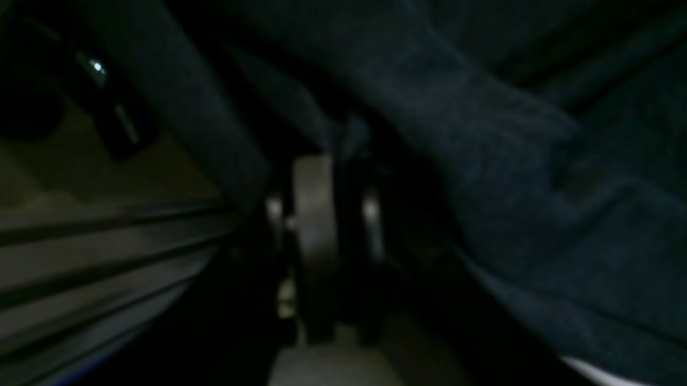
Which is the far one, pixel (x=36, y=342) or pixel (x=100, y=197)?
Pixel (x=100, y=197) sits farther back.
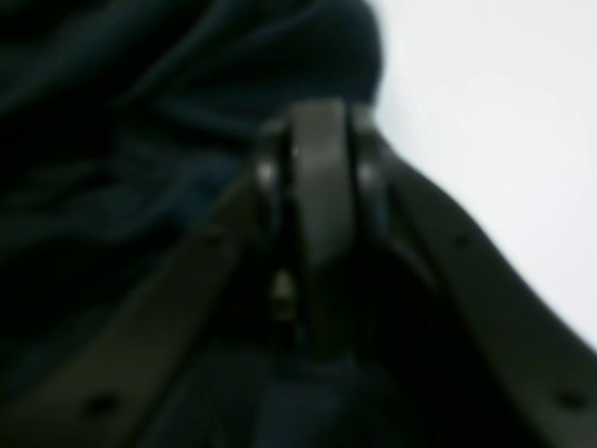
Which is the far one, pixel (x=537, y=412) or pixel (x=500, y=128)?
Pixel (x=500, y=128) sits farther back.
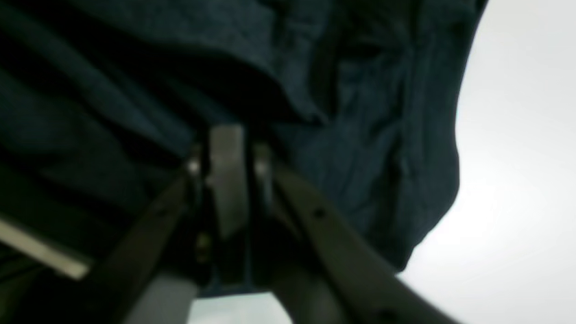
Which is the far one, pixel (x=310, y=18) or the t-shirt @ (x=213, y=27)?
Pixel (x=310, y=18) sits farther back.
